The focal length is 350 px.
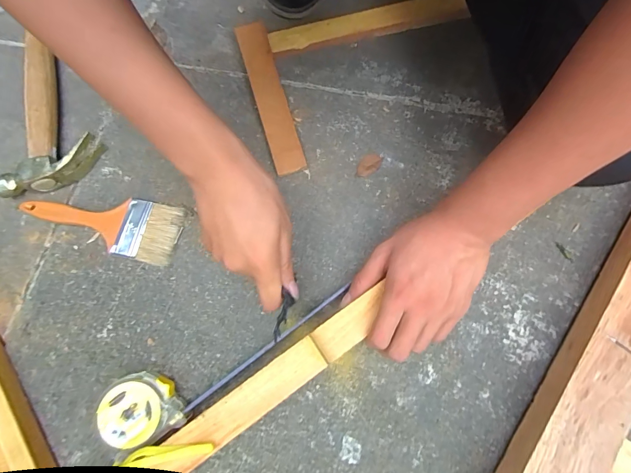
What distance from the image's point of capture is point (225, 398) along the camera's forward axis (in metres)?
0.308

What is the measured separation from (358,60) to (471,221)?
30.2cm

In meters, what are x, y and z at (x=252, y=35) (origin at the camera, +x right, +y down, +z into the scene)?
(-0.084, -0.267, 0.459)

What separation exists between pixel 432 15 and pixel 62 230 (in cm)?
55.7

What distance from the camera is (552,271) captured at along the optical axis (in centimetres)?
37.2

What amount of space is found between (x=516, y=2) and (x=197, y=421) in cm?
52.2

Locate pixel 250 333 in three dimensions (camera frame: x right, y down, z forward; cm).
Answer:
(-6.8, 10.3, 36.6)

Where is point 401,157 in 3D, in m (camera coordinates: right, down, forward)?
(0.106, -0.096, 0.423)

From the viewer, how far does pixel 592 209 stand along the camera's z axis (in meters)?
0.390

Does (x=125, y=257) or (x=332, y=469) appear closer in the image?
(x=332, y=469)

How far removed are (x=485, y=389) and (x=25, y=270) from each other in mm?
521

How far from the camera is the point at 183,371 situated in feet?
1.180

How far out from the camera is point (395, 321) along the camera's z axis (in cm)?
30.0

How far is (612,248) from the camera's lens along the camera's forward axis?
1.208ft

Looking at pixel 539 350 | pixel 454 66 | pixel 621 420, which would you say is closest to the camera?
pixel 621 420

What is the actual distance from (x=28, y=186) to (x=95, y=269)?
13.5 centimetres

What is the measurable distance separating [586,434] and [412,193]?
0.884 ft

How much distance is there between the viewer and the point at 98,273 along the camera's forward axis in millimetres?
395

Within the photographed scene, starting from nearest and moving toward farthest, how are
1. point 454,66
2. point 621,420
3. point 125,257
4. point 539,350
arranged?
point 621,420 < point 539,350 < point 125,257 < point 454,66

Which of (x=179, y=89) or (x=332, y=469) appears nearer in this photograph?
(x=179, y=89)

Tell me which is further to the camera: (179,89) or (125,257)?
(125,257)

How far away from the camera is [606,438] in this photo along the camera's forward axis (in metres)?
0.284

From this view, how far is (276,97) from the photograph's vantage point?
0.432 metres
